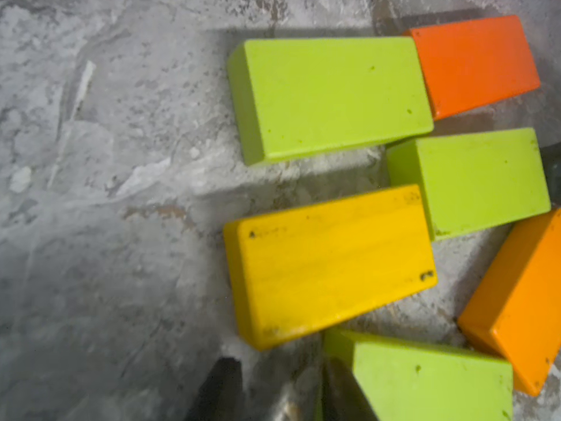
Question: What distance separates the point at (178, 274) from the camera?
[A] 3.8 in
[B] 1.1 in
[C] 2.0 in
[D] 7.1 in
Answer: A

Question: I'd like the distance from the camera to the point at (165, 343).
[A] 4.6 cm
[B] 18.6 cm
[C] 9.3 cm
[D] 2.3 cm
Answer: C

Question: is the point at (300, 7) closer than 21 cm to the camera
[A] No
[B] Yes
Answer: B

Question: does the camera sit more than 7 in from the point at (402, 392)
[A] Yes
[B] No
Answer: B

